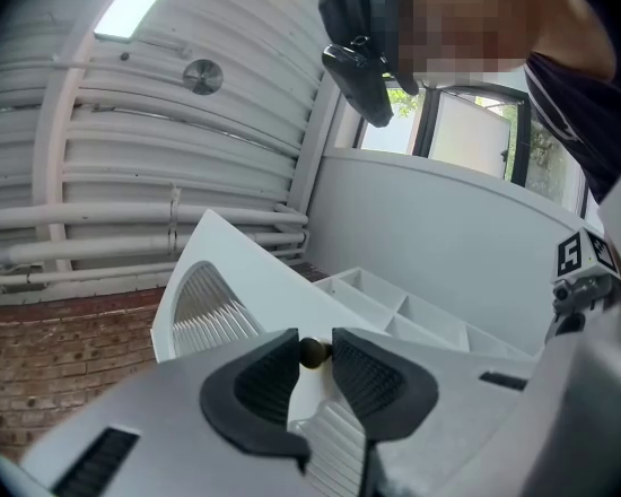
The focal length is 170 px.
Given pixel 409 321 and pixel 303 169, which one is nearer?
pixel 409 321

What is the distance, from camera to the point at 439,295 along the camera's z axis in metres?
0.924

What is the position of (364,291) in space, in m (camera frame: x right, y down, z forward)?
(0.318, 0.260, 0.964)

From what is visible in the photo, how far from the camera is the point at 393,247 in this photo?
1128mm

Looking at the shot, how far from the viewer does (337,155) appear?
1377mm

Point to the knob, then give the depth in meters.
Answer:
(315,354), 0.104 meters

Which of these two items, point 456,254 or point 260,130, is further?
point 260,130

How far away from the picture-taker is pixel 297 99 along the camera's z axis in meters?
1.239

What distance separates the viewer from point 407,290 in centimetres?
107.0

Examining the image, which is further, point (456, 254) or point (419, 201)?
point (419, 201)

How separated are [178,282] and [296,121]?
1636mm

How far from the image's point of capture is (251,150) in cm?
121.6

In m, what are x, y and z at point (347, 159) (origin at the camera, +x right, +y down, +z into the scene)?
(0.304, -0.750, 1.319)

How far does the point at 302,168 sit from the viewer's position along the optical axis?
59.45 inches

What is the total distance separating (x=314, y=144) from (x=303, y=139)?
0.541 ft

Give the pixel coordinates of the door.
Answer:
(241, 290)

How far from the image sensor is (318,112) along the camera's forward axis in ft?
4.363

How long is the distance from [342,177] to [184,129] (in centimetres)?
122.8

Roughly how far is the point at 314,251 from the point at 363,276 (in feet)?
2.317
